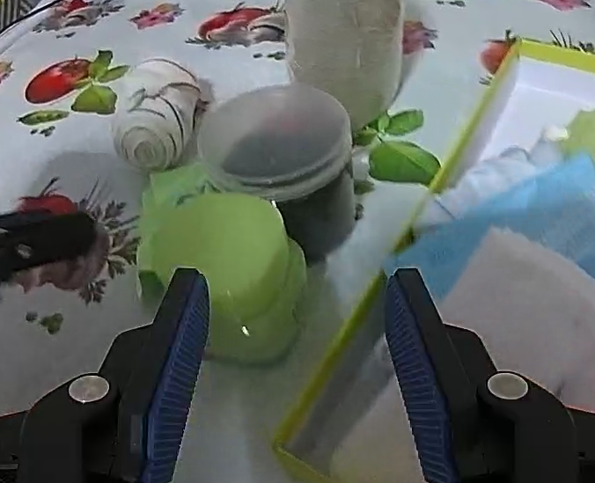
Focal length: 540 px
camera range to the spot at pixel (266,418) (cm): 21.6
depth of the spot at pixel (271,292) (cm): 20.0
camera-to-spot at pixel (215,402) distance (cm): 22.4
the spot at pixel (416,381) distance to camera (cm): 9.4
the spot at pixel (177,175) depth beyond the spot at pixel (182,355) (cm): 21.0
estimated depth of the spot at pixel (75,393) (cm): 8.0
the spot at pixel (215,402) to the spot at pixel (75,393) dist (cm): 15.1
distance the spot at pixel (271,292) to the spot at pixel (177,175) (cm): 13.6
